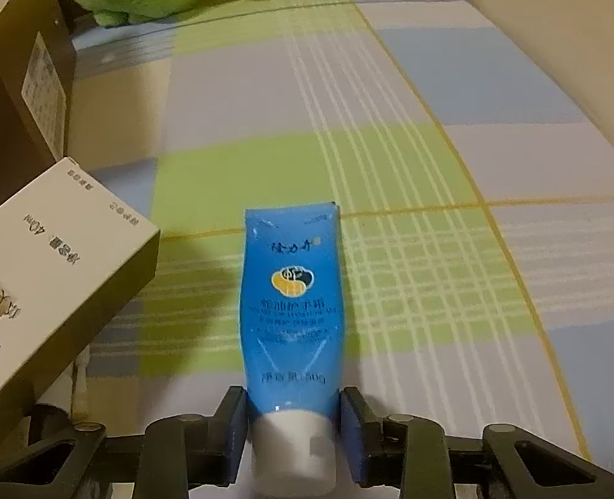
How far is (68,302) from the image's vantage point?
0.147 metres

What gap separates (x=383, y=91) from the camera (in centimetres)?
30.6

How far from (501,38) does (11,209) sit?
0.391 m

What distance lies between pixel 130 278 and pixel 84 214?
3.2 centimetres

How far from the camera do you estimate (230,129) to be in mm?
291

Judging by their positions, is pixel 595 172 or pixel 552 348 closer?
pixel 552 348

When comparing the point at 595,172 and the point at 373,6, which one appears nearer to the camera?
the point at 595,172

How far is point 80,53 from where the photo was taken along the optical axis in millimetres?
414

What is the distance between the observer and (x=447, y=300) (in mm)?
198

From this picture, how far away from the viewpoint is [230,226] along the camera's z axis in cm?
23.6

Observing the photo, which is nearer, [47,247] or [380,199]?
[47,247]

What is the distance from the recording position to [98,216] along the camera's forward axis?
17.1 centimetres

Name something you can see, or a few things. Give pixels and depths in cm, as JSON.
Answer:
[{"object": "blue tube", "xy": [294, 305], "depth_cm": 15.5}]

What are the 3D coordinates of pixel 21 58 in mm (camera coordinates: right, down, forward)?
(-173, -122, 229)

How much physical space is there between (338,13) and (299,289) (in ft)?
1.115

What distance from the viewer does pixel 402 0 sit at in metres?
0.416

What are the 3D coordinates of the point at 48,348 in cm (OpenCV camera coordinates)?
(-9.1, 3.3, 14.3)
